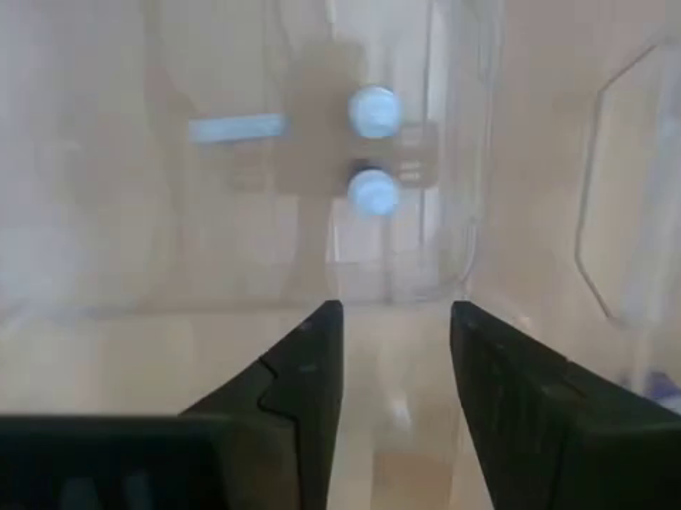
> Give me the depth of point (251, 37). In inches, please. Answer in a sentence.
Looking through the camera, point (251, 37) is about 7.5 inches away.
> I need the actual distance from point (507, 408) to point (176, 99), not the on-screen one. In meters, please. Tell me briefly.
Straight-line distance, point (507, 408) to point (176, 99): 0.181 meters.
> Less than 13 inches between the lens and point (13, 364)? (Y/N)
Y.
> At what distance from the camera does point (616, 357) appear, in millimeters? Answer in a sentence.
The camera sees point (616, 357) at a depth of 247 millimeters.
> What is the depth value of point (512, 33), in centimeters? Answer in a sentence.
Point (512, 33) has a depth from the camera of 19.4 centimeters.
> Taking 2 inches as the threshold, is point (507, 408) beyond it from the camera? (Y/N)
Y.
